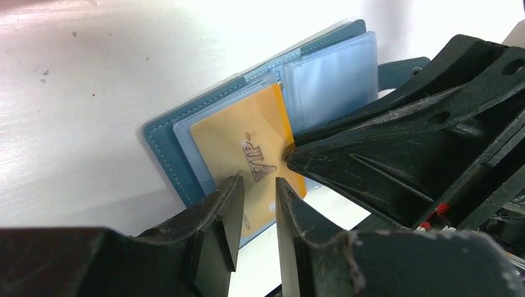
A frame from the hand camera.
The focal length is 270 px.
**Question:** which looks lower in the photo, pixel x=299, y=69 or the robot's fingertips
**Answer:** the robot's fingertips

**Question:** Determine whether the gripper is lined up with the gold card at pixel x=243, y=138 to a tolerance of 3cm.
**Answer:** yes

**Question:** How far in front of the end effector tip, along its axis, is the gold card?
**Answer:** 1.8cm

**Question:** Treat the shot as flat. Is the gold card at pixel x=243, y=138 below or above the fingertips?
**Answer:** above

